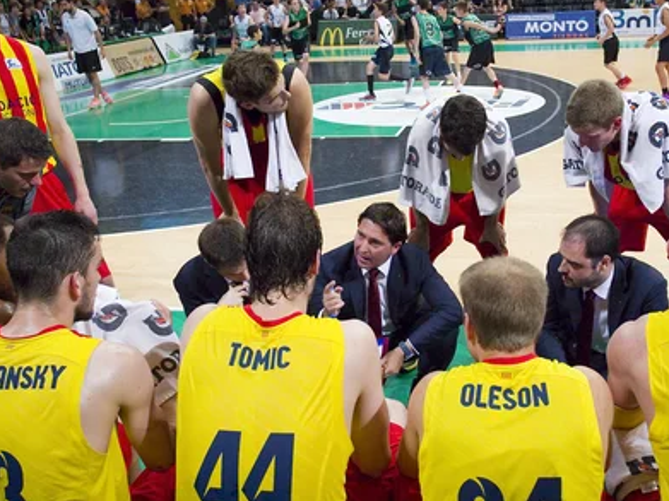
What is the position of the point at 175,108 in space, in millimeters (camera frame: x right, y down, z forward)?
(-2724, -2435, 13725)

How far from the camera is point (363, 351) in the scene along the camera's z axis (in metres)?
2.06

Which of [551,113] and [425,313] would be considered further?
[551,113]

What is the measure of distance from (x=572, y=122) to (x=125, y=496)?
2.69 m

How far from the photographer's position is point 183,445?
6.60ft

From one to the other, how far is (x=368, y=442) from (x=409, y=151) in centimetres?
247

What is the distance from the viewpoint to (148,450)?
2.31 meters

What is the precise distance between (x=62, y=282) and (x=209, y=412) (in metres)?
0.59

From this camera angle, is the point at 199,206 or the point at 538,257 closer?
the point at 538,257

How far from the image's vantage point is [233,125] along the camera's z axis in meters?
4.13

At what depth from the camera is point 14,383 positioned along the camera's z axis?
199cm

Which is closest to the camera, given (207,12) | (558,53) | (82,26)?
(82,26)

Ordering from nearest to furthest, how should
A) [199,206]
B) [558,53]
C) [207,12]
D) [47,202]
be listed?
[47,202] → [199,206] → [558,53] → [207,12]

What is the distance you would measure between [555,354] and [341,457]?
149cm

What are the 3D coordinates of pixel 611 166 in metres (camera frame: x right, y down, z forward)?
(1.54, -0.46, 4.31)

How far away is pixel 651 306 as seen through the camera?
11.1 ft

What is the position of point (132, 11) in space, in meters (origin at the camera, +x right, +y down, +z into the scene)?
(-6.51, -7.73, 25.97)

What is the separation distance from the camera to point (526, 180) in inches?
307

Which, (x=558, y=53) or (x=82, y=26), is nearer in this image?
(x=82, y=26)

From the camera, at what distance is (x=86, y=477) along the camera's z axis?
202 cm

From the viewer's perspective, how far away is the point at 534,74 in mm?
15204

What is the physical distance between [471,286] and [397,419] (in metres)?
0.99

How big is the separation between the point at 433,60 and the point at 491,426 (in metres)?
11.5
